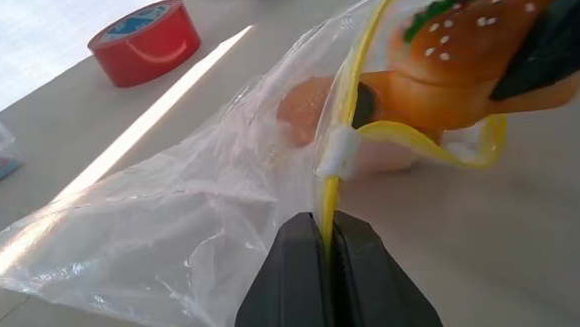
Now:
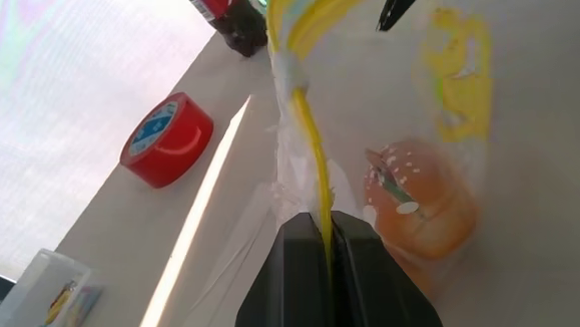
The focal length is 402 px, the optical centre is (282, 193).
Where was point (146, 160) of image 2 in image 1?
[115, 52]
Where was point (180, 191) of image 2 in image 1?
[141, 95]
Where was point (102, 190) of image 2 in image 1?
[60, 77]
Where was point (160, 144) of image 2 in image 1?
[134, 41]
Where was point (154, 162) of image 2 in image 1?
[123, 59]
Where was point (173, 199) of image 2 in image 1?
[131, 101]
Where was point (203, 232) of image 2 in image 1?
[149, 136]
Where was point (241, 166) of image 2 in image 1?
[213, 86]
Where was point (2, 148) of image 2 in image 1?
out of view
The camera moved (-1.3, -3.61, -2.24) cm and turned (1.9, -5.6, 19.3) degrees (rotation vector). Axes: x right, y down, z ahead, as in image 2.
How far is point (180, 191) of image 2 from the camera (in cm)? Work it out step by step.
In image 1: (141, 95)
Lens distortion: small
Without the rotation = (141, 95) rotated by (-1.9, 5.6, -19.3) degrees = (163, 155)
Disparity in y = 155 − 191 = -36 px
Pixels from centre = 155 − 193 = -38 px
Depth = (focal length × move down − pixels from centre × move ahead) ÷ disparity = (402 × (-3.61) − (-38) × (-2.24)) ÷ (-36) = (-1451.22 − 85.12) ÷ (-36) = -1536.34 ÷ (-36) = 42.7 cm
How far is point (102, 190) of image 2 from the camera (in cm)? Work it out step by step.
In image 1: (60, 77)
Lens distortion: small
Without the rotation = (60, 77) rotated by (-1.9, 5.6, -19.3) degrees = (88, 165)
Disparity in y = 165 − 190 = -25 px
Pixels from centre = 165 − 193 = -28 px
Depth = (focal length × move down − pixels from centre × move ahead) ÷ disparity = (402 × (-3.61) − (-28) × (-2.24)) ÷ (-25) = (-1451.22 − 62.72) ÷ (-25) = -1513.94 ÷ (-25) = 60.6 cm
